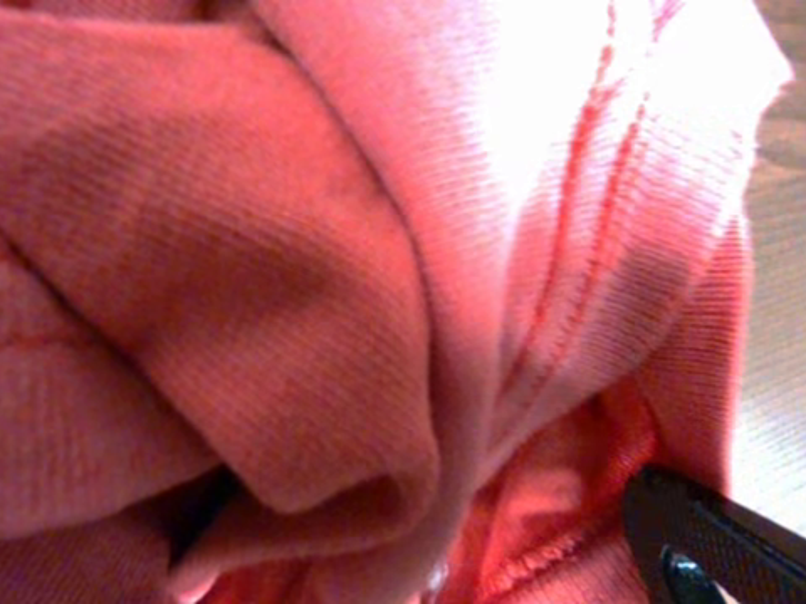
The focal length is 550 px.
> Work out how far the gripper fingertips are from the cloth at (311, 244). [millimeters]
roughly 55 millimeters
